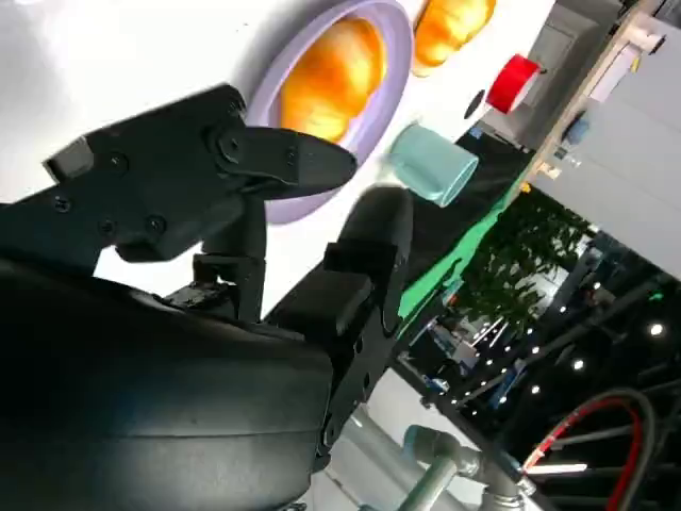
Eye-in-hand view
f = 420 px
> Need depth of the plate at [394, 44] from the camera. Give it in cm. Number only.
34.2
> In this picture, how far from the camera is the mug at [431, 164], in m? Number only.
0.512
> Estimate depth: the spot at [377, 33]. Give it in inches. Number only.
11.4
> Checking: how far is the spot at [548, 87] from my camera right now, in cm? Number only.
188.0
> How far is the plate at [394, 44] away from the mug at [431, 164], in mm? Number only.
192
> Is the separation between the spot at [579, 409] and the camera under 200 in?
Yes.
